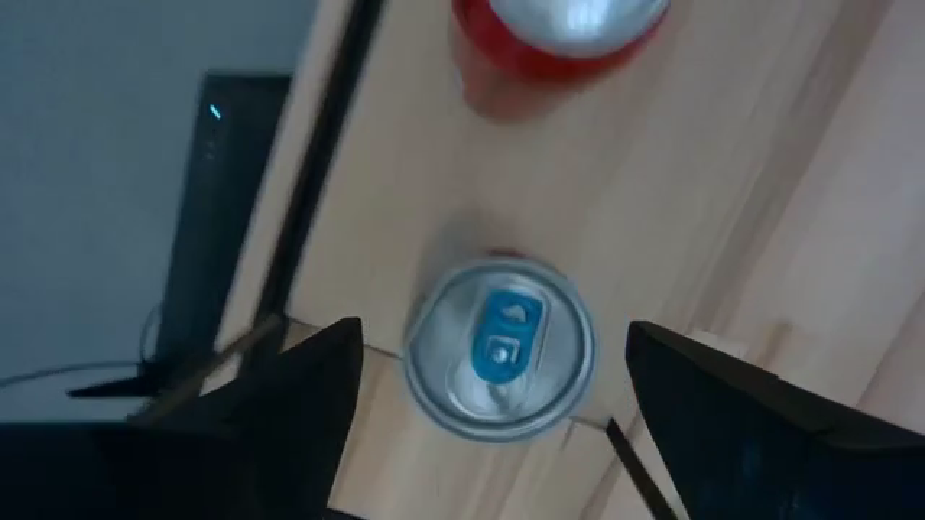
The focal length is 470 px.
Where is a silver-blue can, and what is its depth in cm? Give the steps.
Pixel: (502, 341)
Opposite edges: (460, 434), (545, 266)
Span in the image = √((545 - 460)² + (434 - 266)²) = 188 px
Actual span ≈ 5.0 cm
Depth = focal length · actual span / span in the image = 470 · 5.0 / 188 = 12.5 cm
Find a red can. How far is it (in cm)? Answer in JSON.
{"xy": [535, 45], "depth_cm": 12.1}
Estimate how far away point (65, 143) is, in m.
1.082
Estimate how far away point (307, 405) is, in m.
0.070
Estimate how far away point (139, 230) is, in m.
1.121
